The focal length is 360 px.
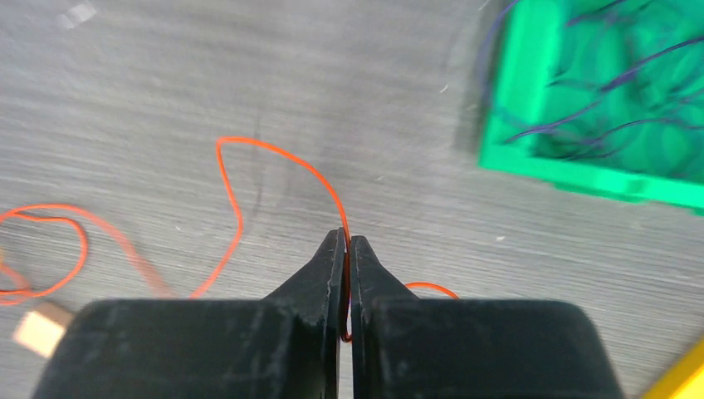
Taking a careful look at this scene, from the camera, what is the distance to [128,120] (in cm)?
23.2

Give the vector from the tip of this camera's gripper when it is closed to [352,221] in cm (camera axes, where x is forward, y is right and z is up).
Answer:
(9.5, 0.2, 0.3)

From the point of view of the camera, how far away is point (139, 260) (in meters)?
0.245

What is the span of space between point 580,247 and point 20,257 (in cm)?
38.7

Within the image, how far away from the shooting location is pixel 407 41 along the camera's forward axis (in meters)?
0.229

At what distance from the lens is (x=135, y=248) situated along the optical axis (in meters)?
0.243

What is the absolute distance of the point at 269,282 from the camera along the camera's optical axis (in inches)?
9.79

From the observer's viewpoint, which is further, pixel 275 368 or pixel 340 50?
pixel 340 50

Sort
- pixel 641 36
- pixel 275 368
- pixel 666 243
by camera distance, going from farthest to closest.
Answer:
pixel 666 243 > pixel 641 36 > pixel 275 368

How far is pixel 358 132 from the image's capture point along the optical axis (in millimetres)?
236

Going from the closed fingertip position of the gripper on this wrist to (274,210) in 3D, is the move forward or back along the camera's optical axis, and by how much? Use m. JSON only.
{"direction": "forward", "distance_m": 0.093}

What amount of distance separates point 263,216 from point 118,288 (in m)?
0.114

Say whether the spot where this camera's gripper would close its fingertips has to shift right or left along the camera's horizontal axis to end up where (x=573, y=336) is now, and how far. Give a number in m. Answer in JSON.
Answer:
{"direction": "right", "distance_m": 0.023}

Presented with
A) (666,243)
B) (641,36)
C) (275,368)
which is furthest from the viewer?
(666,243)

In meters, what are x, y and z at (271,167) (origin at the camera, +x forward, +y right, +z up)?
(0.238, -0.054, 0.022)

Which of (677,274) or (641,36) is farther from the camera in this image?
(677,274)

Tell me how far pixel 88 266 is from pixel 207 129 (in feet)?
0.416

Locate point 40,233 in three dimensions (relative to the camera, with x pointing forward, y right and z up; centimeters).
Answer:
(24.1, -21.3, -2.2)

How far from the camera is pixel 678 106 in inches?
9.31

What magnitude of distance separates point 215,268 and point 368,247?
0.524 ft

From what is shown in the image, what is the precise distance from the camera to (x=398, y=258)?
9.78 inches

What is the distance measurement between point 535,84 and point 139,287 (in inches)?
11.04

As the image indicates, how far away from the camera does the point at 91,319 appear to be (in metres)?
0.033

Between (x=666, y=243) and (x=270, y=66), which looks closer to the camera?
(x=270, y=66)

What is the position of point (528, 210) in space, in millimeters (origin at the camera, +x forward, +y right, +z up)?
(246, 120, -7)

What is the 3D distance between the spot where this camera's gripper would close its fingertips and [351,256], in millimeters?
36

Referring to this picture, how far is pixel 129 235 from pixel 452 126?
0.230m
